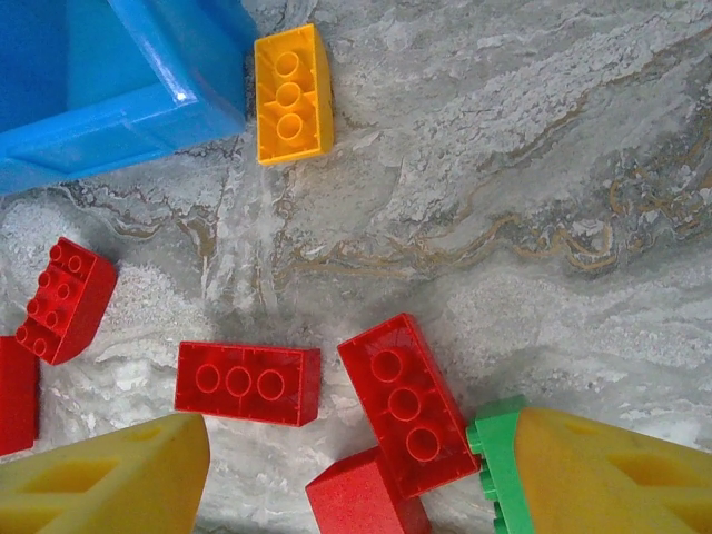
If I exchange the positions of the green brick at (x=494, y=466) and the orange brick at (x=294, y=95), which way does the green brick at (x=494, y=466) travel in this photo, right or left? left
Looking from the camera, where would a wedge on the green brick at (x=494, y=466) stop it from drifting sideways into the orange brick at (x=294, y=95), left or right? left
